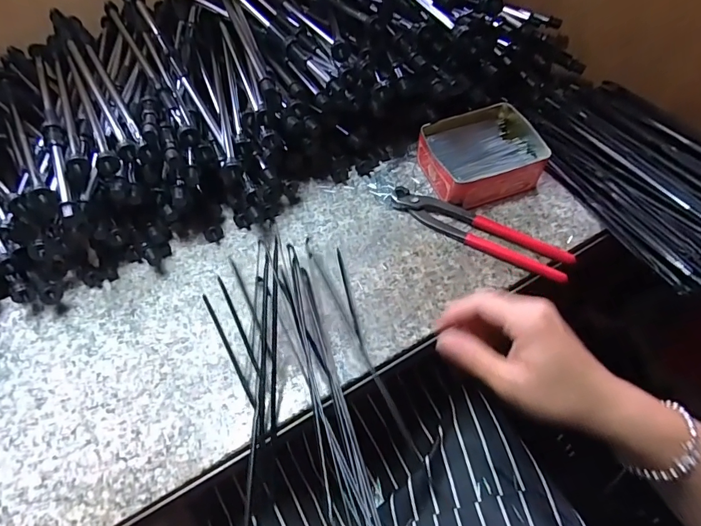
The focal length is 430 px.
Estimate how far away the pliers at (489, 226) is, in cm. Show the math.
Opposite edges: (391, 200), (567, 275)
Real span parallel to the image plane ≈ 20.3 cm
Apparent span = √((567 − 391)² + (275 − 200)²) = 191 px
Distance from the camera = focal length × real span / apparent span = 430 × 20.3 / 191 = 45.7 cm
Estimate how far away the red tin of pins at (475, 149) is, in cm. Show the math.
Opposite edges: (425, 175), (543, 140)
Real span parallel to the image plane ≈ 14.2 cm
Apparent span = √((543 − 425)² + (175 − 140)²) = 123 px
Distance from the camera = focal length × real span / apparent span = 430 × 14.2 / 123 = 49.6 cm
